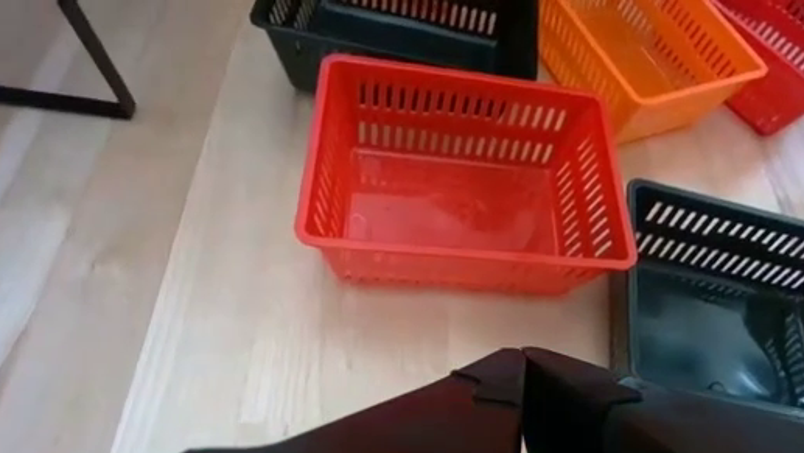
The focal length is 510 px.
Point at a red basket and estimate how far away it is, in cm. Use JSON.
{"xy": [464, 178], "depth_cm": 31.4}
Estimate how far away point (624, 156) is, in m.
0.354
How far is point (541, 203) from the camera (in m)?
0.317
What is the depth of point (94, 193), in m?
0.260
